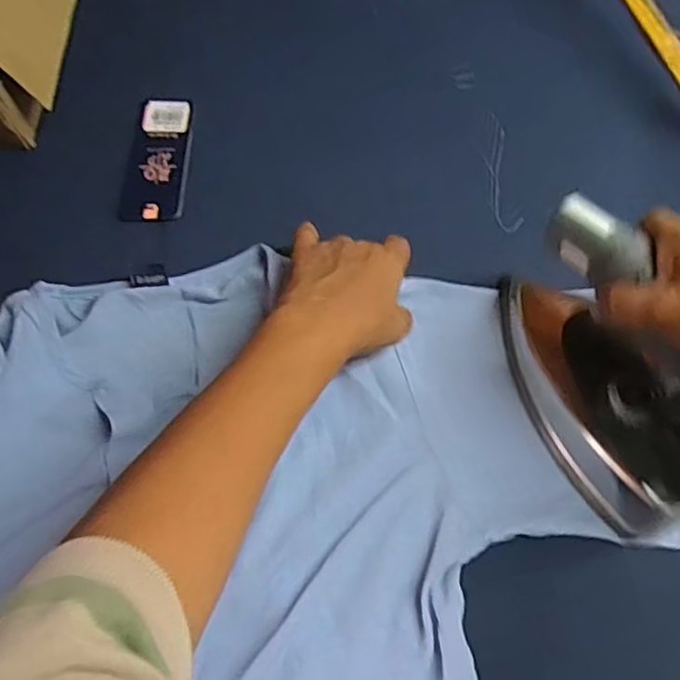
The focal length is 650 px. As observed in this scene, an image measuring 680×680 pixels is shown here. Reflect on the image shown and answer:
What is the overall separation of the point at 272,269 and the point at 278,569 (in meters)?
0.20

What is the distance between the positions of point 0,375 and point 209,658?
21.8 centimetres

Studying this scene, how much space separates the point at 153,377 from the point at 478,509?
9.23 inches

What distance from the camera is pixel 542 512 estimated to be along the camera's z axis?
417 mm

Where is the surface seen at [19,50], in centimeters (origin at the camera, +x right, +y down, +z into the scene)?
(-23.5, -21.3, 47.5)

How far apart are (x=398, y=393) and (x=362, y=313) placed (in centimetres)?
8.3

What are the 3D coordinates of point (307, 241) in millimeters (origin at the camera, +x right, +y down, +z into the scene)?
(-22, -67, 434)

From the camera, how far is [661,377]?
1.238 feet

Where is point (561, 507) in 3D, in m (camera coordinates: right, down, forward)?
(0.144, 0.109, 0.418)

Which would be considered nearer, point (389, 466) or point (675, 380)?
point (675, 380)

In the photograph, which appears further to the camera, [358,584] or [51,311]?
[51,311]

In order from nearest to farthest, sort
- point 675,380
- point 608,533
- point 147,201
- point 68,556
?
point 68,556, point 675,380, point 608,533, point 147,201

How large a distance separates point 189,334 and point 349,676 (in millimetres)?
244

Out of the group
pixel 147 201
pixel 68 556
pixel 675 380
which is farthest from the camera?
pixel 147 201

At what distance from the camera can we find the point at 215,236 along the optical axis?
502 mm

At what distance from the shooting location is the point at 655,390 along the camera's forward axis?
376 millimetres

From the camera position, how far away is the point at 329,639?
1.244ft

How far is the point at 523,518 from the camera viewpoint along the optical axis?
41.3cm

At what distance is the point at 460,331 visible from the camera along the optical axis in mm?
465

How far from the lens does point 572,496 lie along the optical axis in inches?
16.60

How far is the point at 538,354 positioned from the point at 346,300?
0.480 feet

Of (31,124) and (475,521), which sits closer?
(475,521)

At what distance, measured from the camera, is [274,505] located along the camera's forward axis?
411 mm
